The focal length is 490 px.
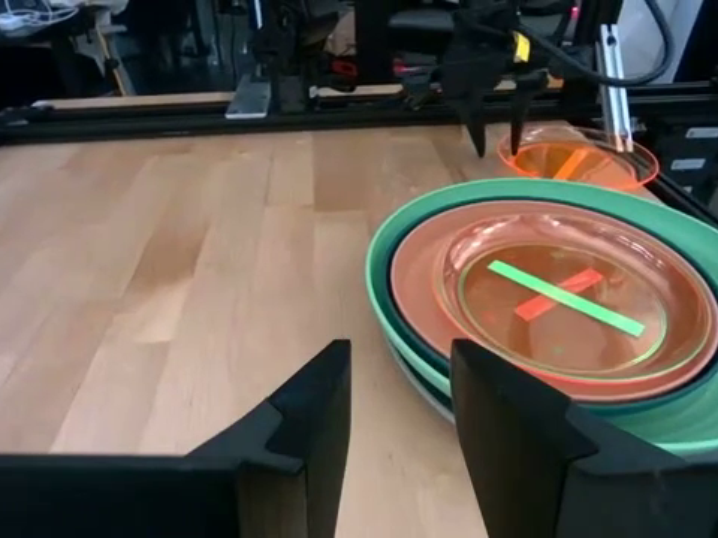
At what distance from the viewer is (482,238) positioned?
34.4 centimetres

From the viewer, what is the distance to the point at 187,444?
0.856 ft

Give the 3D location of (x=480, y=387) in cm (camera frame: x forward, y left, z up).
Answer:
(8.6, -2.2, -2.1)

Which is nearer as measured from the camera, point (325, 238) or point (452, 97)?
point (325, 238)

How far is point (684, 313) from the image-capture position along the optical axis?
11.01 inches

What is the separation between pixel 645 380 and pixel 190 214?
0.388 meters

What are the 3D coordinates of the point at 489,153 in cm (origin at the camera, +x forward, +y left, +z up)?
(56.1, -15.1, 13.4)

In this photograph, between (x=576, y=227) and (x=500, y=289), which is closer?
(x=500, y=289)

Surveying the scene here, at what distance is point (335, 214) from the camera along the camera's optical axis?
45.5 centimetres

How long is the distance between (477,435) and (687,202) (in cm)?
48.0

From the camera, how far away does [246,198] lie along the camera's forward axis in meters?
0.482

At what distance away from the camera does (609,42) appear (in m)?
0.570

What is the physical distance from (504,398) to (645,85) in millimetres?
739

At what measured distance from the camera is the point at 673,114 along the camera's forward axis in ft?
2.114

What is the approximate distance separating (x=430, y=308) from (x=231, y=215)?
0.241 meters

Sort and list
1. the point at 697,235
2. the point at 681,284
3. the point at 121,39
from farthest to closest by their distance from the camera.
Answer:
the point at 121,39
the point at 697,235
the point at 681,284

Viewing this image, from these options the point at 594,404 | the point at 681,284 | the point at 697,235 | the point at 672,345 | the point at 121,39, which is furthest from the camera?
the point at 121,39

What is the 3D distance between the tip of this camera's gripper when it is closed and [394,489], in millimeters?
160

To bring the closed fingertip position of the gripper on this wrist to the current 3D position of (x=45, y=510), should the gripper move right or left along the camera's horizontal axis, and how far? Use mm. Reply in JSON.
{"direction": "left", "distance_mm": 33}

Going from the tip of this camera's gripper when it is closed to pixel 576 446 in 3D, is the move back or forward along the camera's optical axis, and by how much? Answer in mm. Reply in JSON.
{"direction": "back", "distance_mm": 48}

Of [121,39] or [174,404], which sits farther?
[121,39]

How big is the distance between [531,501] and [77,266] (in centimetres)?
41.4

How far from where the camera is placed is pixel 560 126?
1.996ft

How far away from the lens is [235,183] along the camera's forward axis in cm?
50.9

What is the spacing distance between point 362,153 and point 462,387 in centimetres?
49.8

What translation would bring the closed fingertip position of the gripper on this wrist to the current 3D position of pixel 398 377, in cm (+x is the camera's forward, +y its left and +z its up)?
(18.8, -1.5, -4.6)

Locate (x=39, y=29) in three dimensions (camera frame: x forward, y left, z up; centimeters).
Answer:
(173.1, 115.5, 86.9)
